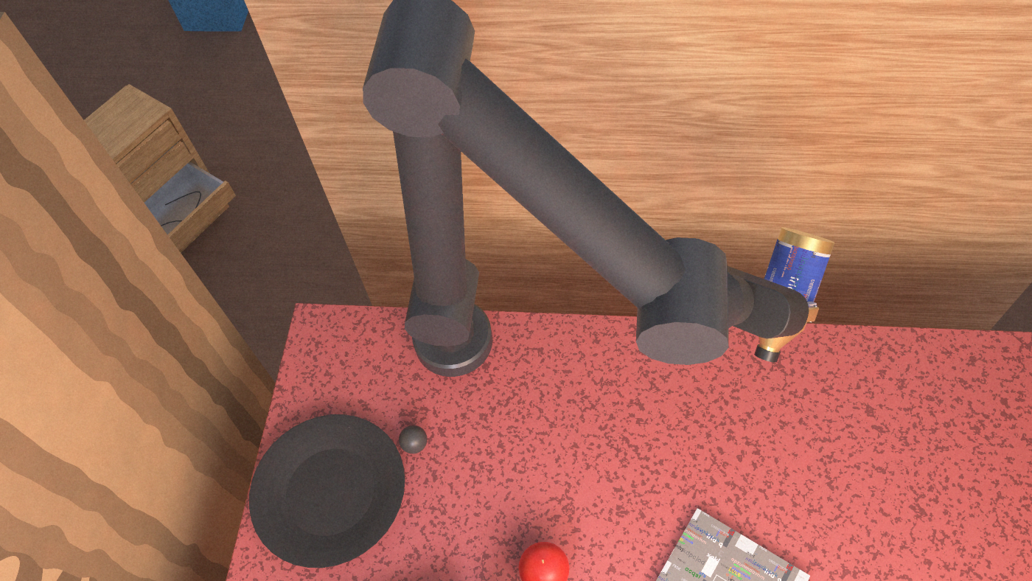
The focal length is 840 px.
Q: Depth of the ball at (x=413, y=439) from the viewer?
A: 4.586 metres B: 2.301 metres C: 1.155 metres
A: C: 1.155 metres
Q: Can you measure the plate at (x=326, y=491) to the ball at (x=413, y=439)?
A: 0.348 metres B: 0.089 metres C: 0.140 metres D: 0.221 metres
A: C: 0.140 metres
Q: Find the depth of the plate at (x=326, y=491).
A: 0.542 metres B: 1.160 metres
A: B: 1.160 metres
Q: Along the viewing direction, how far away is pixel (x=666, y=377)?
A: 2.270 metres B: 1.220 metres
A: B: 1.220 metres
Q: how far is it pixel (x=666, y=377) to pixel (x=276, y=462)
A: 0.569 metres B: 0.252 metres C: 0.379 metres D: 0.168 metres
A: A: 0.569 metres
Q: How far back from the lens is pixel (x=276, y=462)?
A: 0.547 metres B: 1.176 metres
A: B: 1.176 metres
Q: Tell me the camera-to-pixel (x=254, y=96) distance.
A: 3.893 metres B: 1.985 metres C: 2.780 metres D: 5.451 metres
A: C: 2.780 metres
